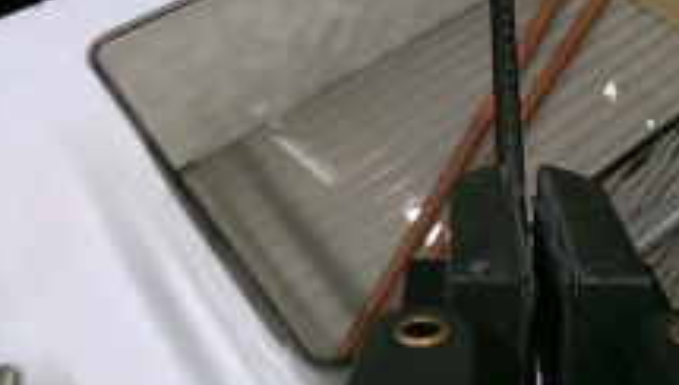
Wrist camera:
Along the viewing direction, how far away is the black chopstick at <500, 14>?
121 millimetres
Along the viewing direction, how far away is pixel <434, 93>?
314 millimetres
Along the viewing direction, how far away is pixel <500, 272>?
72 millimetres
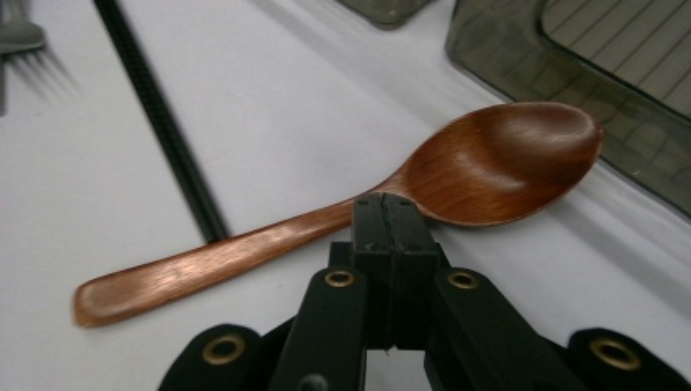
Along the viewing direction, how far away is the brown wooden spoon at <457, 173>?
118 millimetres
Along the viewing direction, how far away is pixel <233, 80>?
163 millimetres
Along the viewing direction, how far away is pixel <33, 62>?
180 millimetres
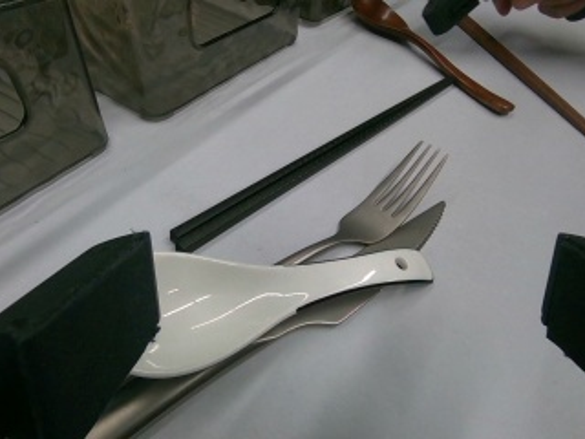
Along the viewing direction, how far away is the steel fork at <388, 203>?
202 millimetres
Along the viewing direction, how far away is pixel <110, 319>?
71 millimetres
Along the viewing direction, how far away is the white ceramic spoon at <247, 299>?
141 millimetres
